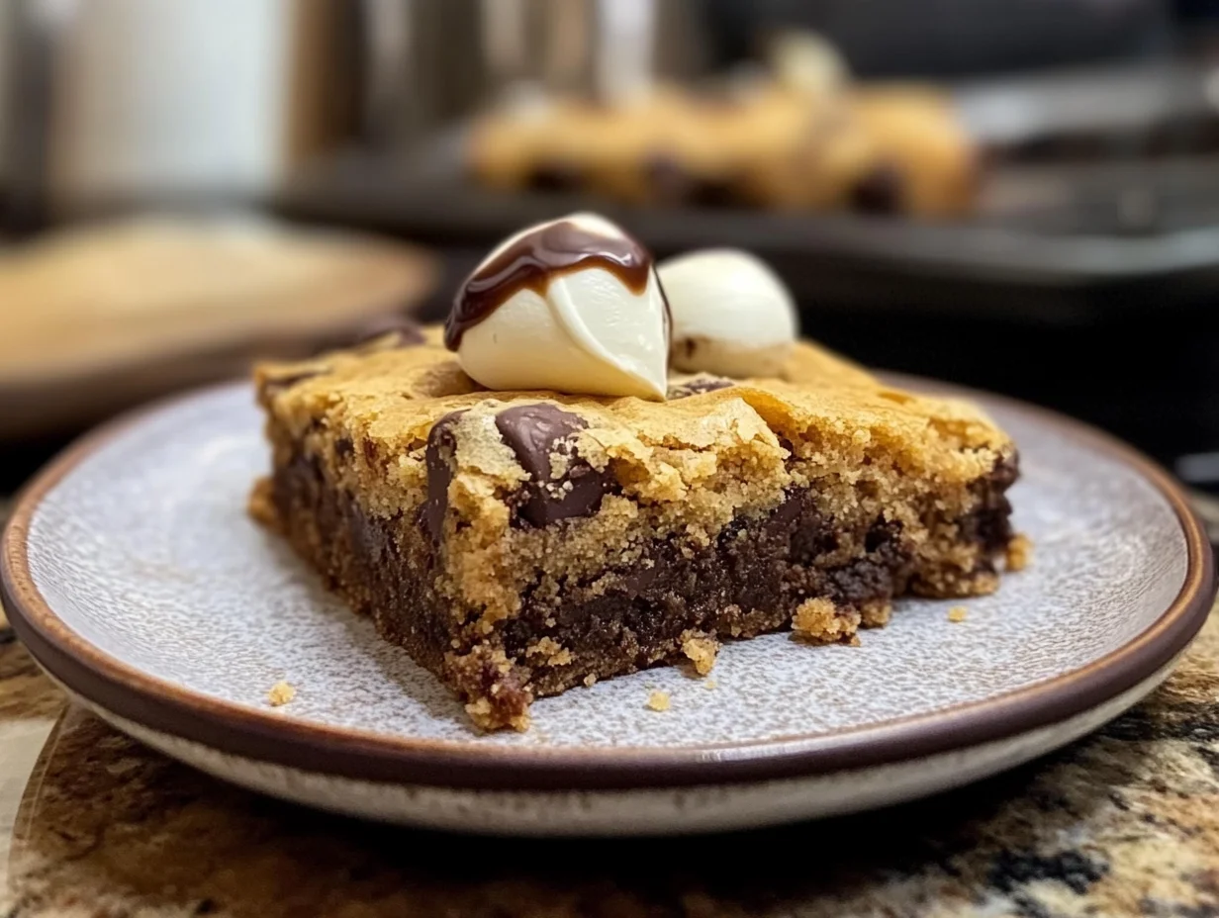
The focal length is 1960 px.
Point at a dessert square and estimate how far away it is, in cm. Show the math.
Pixel: (623, 508)
Edge pixels: (251, 503), (1007, 514)
Apparent span = √((1007 − 251)² + (514 − 503)²) = 756 px
True span ≈ 9.3 cm
Depth = focal length × true span / apparent span = 1960 × 9.3 / 756 = 24.1 cm
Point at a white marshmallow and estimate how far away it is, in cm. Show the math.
Pixel: (574, 333)
Edge pixels: (462, 340), (665, 325)
Apparent span = √((665 − 462)² + (340 − 325)²) = 204 px
True span ≈ 2.5 cm
Depth = focal length × true span / apparent span = 1960 × 2.5 / 204 = 24.0 cm
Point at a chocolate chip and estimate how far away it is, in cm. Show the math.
Pixel: (439, 472)
Edge pixels: (432, 540), (448, 413)
Apparent span = √((448 − 432)² + (540 − 413)²) = 128 px
True span ≈ 1.5 cm
Depth = focal length × true span / apparent span = 1960 × 1.5 / 128 = 23.0 cm
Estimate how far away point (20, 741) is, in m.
0.226
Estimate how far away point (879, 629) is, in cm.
24.5
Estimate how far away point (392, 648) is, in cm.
23.8
